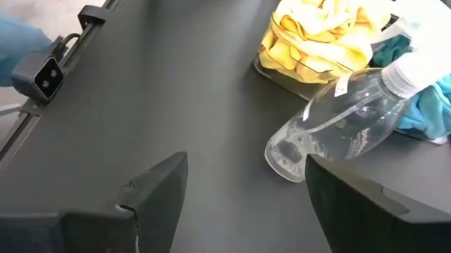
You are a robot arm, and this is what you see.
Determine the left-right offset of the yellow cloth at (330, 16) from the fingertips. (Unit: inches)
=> Right by 5.7 inches.
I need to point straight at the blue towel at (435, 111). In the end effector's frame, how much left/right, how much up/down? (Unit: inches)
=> Right by 13.2 inches / down by 2.8 inches.
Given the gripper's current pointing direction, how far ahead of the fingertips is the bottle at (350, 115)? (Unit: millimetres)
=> 124 millimetres.
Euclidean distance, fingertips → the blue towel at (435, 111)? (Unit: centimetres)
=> 44.5 centimetres.
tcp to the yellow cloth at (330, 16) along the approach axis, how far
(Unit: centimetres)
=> 29.6 centimetres.
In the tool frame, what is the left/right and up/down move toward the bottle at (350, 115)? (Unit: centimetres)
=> Right by 10.8 centimetres / down by 2.2 centimetres.
